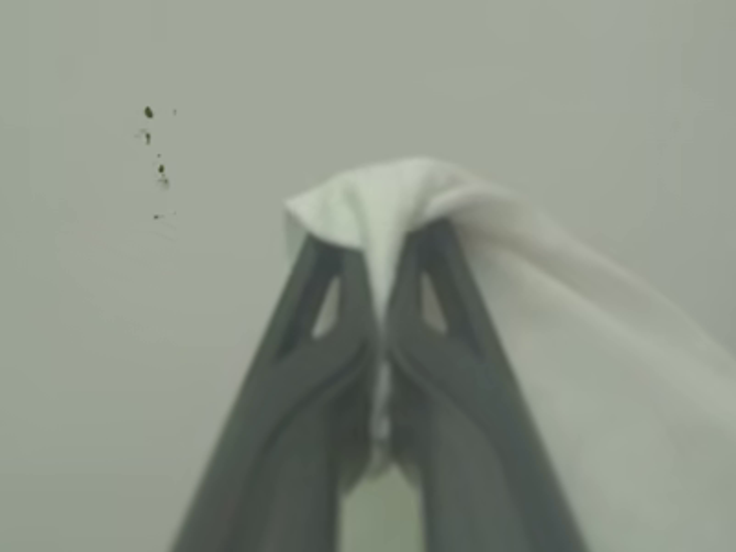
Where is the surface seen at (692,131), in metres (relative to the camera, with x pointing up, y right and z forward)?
(0.075, 0.169, 0.456)

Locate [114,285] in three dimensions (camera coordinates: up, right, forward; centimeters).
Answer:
(-0.3, -10.6, 38.3)

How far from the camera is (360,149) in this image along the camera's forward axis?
41.5 centimetres

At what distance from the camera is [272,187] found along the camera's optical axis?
1.308ft

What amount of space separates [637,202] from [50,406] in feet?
0.949

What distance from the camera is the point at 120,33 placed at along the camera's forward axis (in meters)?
0.373

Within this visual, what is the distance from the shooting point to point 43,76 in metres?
0.367

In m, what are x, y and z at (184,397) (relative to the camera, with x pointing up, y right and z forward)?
(-0.051, -0.078, 0.396)

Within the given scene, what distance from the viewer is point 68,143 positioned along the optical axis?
0.372 m

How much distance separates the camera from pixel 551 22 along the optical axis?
428mm

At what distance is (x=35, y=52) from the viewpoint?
0.365 m

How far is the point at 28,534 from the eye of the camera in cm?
38.2

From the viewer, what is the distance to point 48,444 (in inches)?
15.04
